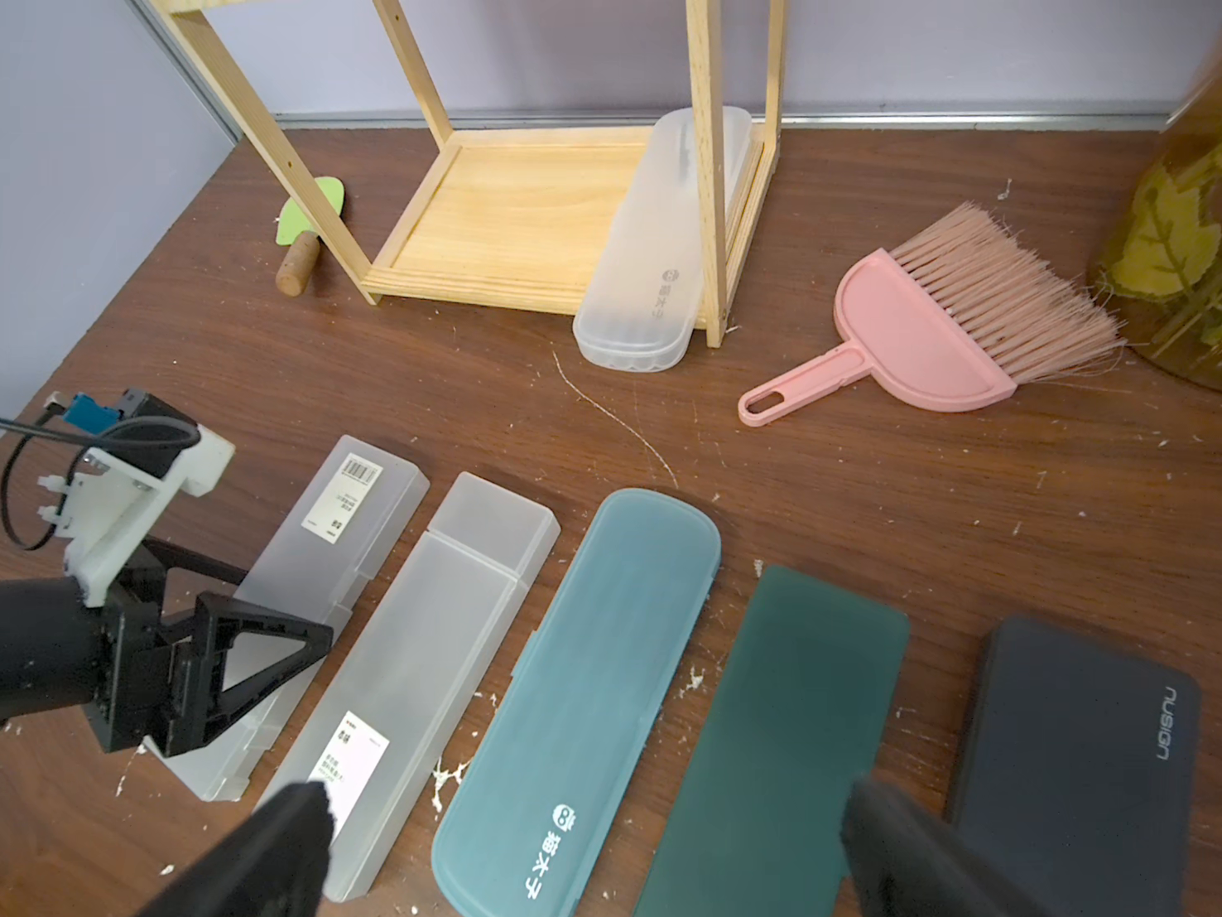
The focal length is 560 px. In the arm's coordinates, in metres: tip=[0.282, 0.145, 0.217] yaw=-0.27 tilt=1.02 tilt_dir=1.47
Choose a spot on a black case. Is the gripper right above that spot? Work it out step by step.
Black case: at (1078, 754)
Where the gripper would land: (674, 843)
Gap right in the image ≈ 0.164 m
Gap up in the image ≈ 0.030 m
Image right, in the arm's axes = (cos(yaw), sin(yaw)) = (cos(-0.27), sin(-0.27)) = (0.964, -0.267)
Image up, in the arm's axes = (-sin(yaw), cos(yaw)) = (0.267, 0.964)
Move = gap right × image right + gap up × image up = 0.164 × (0.964, -0.267) + 0.030 × (0.267, 0.964) = (0.166, -0.015) m
Target = tip + move = (0.282, 0.145) + (0.166, -0.015) = (0.448, 0.130) m
Length of the move = √(0.166² + (-0.015)²) = 0.167 m
Lined up (within 0.02 m)? 0.167 ≥ 0.02, so no
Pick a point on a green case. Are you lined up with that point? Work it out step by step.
Green case: at (747, 867)
Where the gripper would land: (674, 843)
Gap right in the image ≈ 0.030 m
Gap up in the image ≈ -0.008 m
Image right, in the arm's axes = (cos(yaw), sin(yaw)) = (cos(-0.27), sin(-0.27)) = (0.964, -0.267)
Image up, in the arm's axes = (-sin(yaw), cos(yaw)) = (0.267, 0.964)
Move = gap right × image right + gap up × image up = 0.030 × (0.964, -0.267) + (-0.008) × (0.267, 0.964) = (0.027, -0.016) m
Target = tip + move = (0.282, 0.145) + (0.027, -0.016) = (0.309, 0.129) m
Length of the move = √(0.027² + (-0.016)²) = 0.031 m
Lined up (within 0.02 m)? 0.031 ≥ 0.02, so no
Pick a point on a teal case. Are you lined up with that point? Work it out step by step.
Teal case: at (526, 822)
Where the gripper would land: (674, 843)
Gap right in the image ≈ -0.071 m
Gap up in the image ≈ 0.007 m
Image right, in the arm's axes = (cos(yaw), sin(yaw)) = (cos(-0.27), sin(-0.27)) = (0.964, -0.267)
Image up, in the arm's axes = (-sin(yaw), cos(yaw)) = (0.267, 0.964)
Move = gap right × image right + gap up × image up = -0.071 × (0.964, -0.267) + 0.007 × (0.267, 0.964) = (-0.067, 0.026) m
Target = tip + move = (0.282, 0.145) + (-0.067, 0.026) = (0.215, 0.171) m
Length of the move = √((-0.067)² + 0.026²) = 0.072 m
Lined up (within 0.02 m)? 0.072 ≥ 0.02, so no
